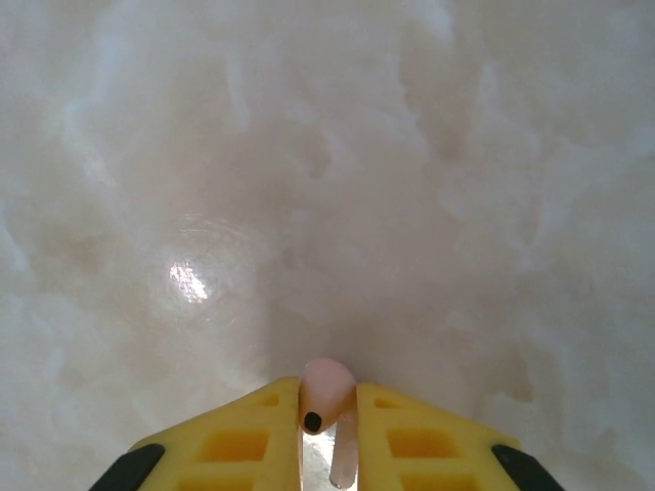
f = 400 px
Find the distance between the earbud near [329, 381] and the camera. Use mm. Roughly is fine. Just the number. 90
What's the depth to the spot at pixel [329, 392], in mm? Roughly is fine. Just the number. 88
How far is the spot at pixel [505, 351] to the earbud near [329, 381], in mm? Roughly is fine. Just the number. 39
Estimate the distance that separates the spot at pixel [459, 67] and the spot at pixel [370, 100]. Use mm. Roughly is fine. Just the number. 19
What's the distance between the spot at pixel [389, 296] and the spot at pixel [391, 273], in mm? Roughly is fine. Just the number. 5
